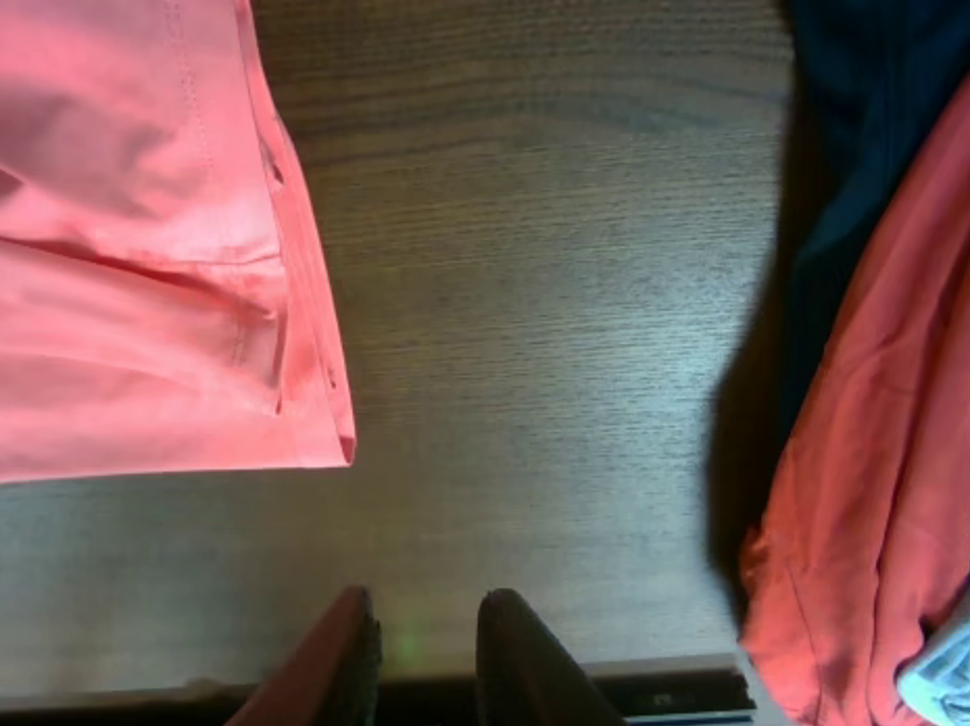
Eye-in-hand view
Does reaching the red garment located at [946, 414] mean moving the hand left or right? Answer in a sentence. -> The lateral correction needed for the red garment located at [946, 414] is to the right.
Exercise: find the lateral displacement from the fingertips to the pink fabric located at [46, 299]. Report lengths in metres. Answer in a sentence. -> The left-right offset of the pink fabric located at [46, 299] with respect to the end effector is 0.141 metres to the left.
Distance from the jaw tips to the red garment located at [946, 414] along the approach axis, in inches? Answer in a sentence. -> Along where the gripper points, the separation between its tips and the red garment located at [946, 414] is 5.1 inches.
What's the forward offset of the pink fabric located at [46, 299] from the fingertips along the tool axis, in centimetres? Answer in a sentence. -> Measured along the approach axis, the fingertips are short of the pink fabric located at [46, 299] by 16.6 centimetres.
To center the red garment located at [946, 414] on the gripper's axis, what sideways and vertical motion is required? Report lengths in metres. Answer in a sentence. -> The in-plane displacement from the gripper axis to the red garment located at [946, 414] amounts to 0.176 metres to the right and 0.036 metres down.
